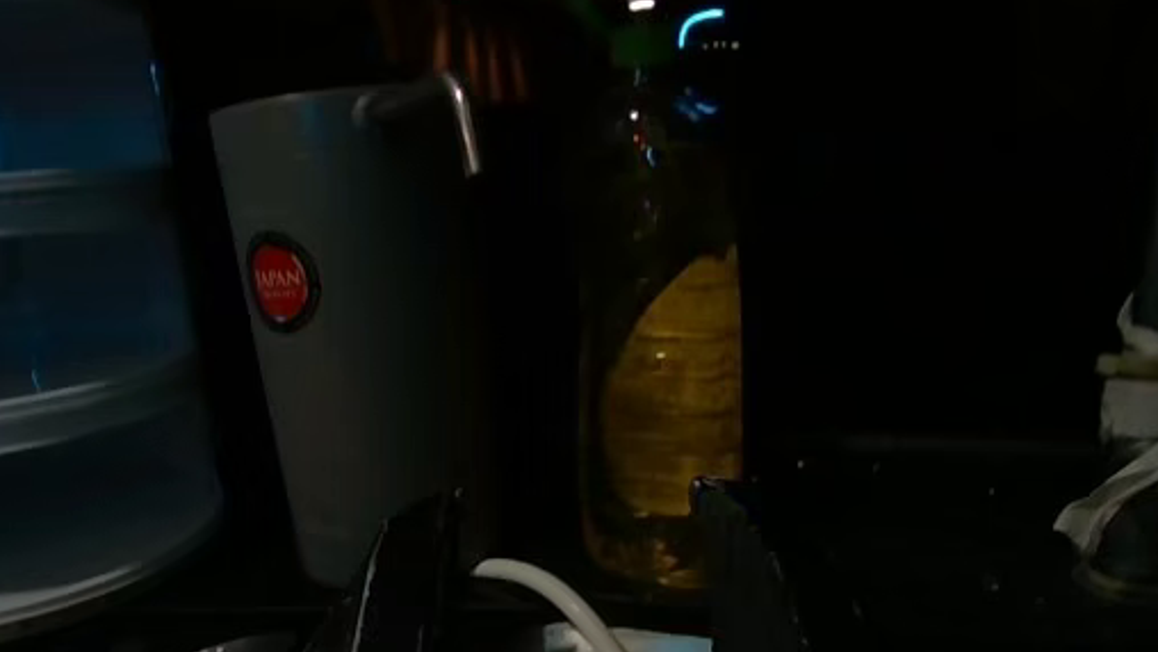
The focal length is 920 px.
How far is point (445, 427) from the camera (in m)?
0.434
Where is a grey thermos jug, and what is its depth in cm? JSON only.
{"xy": [340, 181], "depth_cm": 39.6}
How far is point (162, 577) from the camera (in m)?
0.472
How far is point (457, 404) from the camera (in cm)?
43.7
